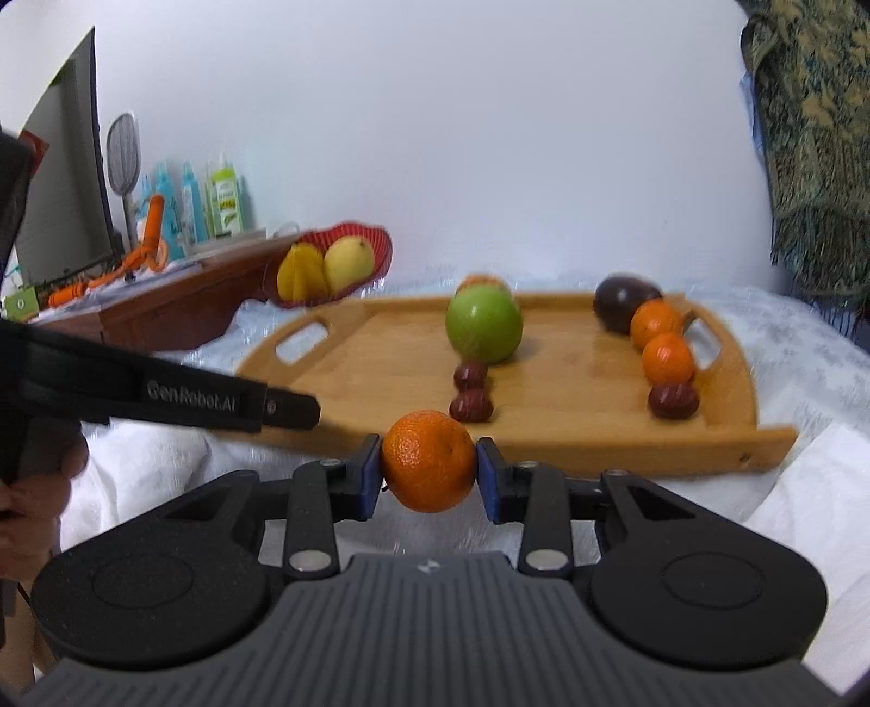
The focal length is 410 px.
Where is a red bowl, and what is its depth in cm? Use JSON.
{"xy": [381, 244], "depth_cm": 61.9}
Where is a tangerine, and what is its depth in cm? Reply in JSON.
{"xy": [427, 452], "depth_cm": 12.3}
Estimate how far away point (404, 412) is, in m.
0.257
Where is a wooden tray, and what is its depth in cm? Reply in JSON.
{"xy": [569, 398], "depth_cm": 24.4}
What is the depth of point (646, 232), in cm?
63.7
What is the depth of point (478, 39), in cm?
59.4
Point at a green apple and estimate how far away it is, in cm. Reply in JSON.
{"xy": [484, 320], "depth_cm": 28.2}
